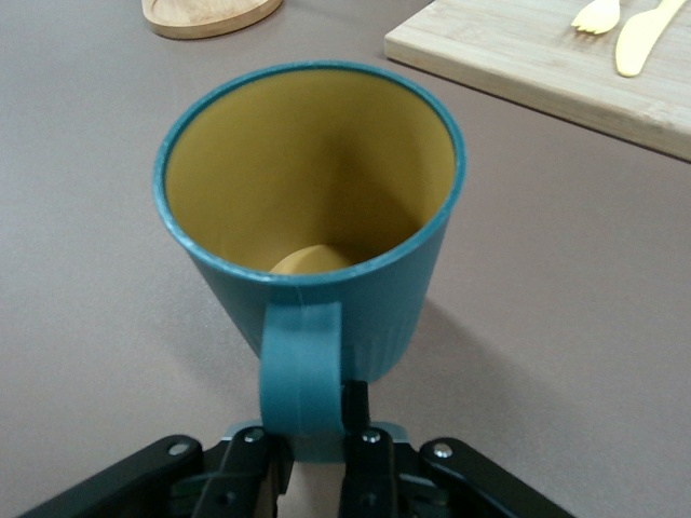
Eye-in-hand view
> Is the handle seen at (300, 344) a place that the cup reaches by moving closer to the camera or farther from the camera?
closer
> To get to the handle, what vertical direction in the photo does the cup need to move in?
down
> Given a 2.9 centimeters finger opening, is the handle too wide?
no
